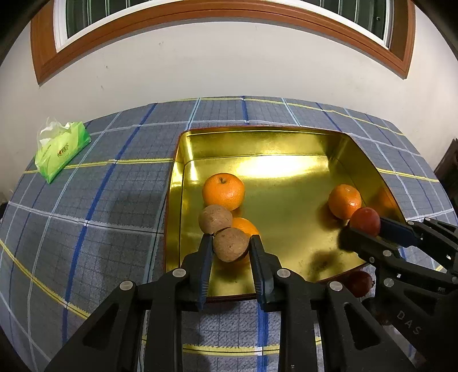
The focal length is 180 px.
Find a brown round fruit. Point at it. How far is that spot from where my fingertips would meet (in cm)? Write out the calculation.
Where the fingertips would meet: at (229, 239), depth ≈ 13.1 cm
Brown round fruit: at (230, 244), depth ≈ 10.7 cm
Ahead = object depth - fingertip depth = 10.7 - 13.1 = -2.4 cm
Right of the fingertips ≈ 0.1 cm
Down from the fingertips ≈ -0.3 cm
Straight-line distance = √(ahead² + right² + down²) = √((-2.4)² + 0.1² + (-0.3)²) = 2.4 cm
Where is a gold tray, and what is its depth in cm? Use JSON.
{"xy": [258, 143], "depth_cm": 22.2}
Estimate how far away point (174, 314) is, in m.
0.052
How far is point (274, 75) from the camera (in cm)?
44.7
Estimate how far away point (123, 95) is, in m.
0.440
